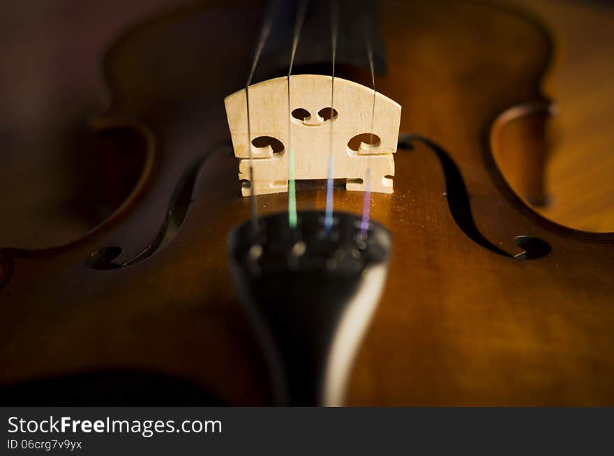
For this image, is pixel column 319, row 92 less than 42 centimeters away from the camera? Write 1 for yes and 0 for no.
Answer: 1
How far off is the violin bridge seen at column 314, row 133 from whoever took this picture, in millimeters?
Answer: 252
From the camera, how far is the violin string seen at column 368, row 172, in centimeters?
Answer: 25.6
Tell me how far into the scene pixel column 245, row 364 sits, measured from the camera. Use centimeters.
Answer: 20.6
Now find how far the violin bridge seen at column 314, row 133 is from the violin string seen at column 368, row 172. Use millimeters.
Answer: 18
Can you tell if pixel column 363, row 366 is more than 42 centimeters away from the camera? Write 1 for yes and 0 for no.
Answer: 0
